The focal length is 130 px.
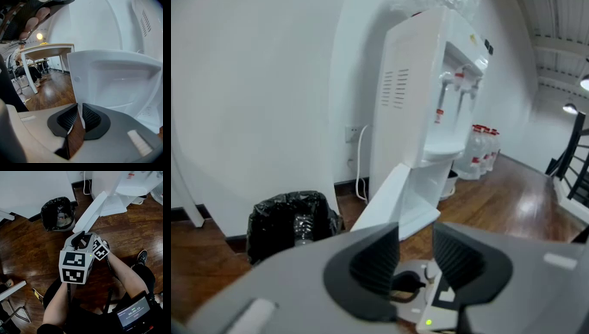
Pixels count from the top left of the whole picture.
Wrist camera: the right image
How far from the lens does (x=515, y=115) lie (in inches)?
59.04

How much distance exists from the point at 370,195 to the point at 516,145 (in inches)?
146.52

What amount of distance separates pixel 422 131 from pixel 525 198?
1383 millimetres

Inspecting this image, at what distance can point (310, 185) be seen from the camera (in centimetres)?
43.1

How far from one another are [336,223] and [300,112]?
11.82 inches

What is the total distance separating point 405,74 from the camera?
0.996 feet

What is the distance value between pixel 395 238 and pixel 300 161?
38.8 centimetres

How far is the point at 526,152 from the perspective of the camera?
200.6 cm

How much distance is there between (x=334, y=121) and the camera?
594 mm

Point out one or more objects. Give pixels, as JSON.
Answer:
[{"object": "door", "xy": [399, 199]}]

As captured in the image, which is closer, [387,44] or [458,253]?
[458,253]

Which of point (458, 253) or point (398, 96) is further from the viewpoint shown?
point (398, 96)

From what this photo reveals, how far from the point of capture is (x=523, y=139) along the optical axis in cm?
200.5

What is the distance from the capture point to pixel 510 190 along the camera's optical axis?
863 millimetres

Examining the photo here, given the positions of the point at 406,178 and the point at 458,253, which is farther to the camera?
the point at 406,178

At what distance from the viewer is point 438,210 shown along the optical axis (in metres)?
0.704

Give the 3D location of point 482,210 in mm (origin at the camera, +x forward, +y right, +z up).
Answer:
(684, 673, -311)

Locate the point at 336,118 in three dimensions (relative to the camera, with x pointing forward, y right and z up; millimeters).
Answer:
(589, -212, 221)
